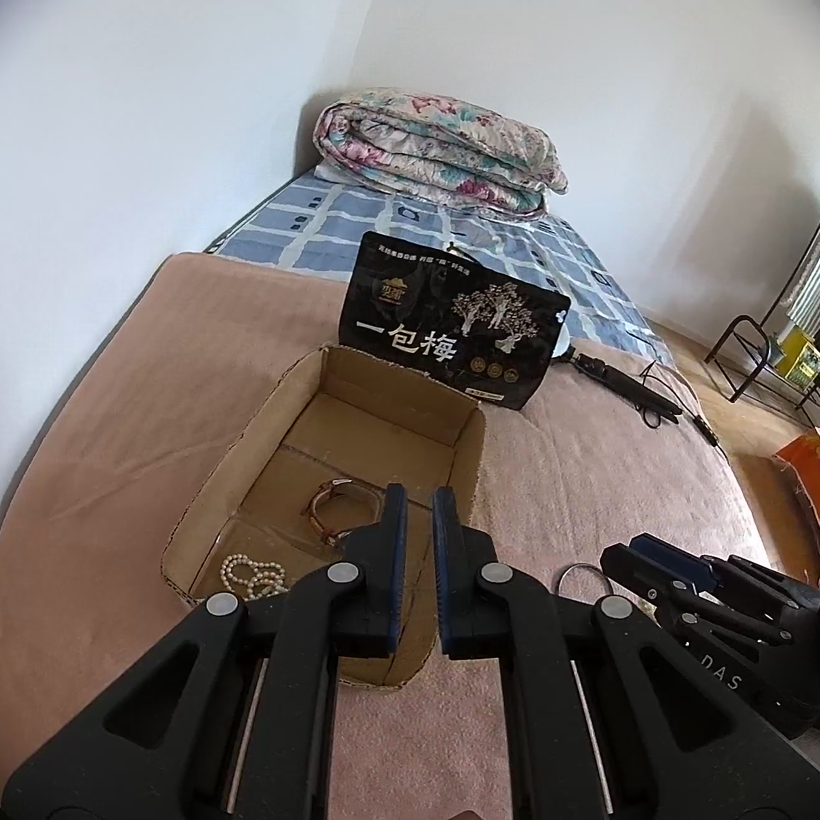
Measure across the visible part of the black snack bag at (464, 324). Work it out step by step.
Physical size ≈ 23.5 cm
Edge pixels: (350, 281), (550, 357)
Size in pixels = sqrt((550 - 350)^2 + (357 - 281)^2) = 214 px
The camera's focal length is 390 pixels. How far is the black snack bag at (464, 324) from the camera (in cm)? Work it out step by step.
Depth = focal length * physical size / size in pixels = 390 * 23.5 / 214 = 42.8 cm
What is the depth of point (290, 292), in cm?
50.5
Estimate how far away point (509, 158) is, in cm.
92.1
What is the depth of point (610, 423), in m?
0.505
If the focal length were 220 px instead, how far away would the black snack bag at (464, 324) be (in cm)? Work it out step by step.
Depth = focal length * physical size / size in pixels = 220 * 23.5 / 214 = 24.2 cm
